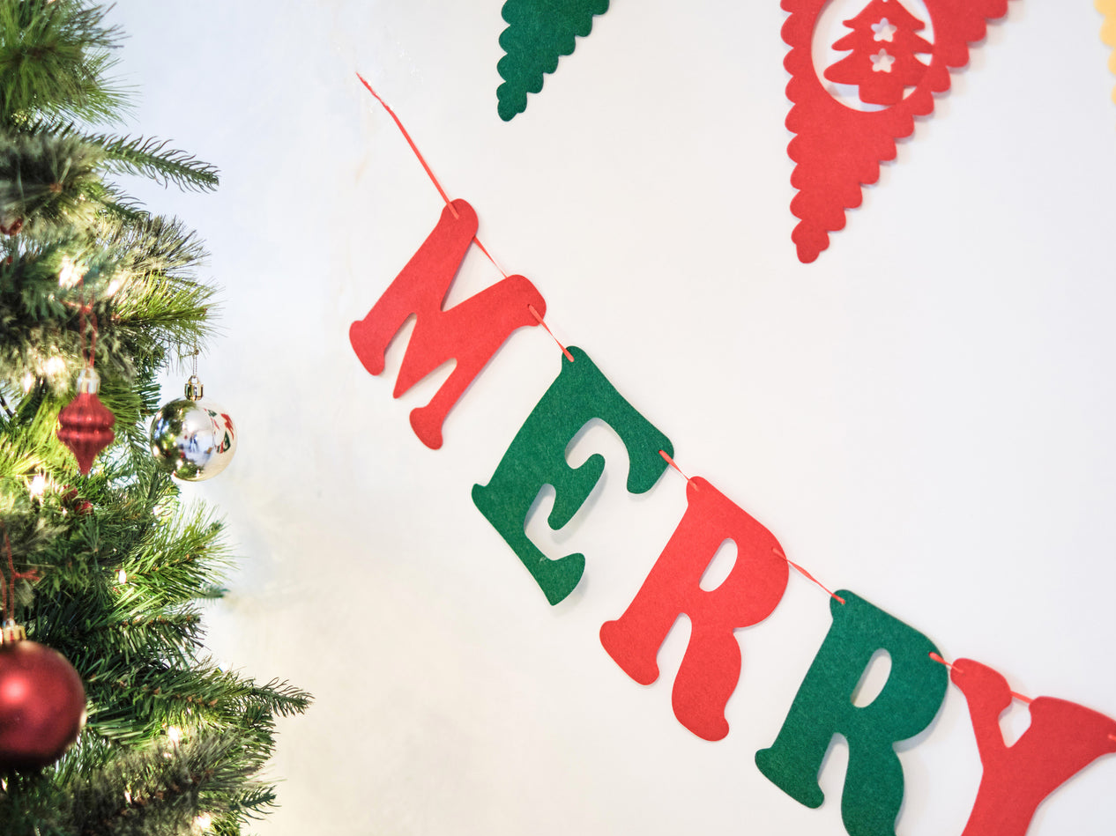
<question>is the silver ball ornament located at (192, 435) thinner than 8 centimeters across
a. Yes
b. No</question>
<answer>a. Yes</answer>
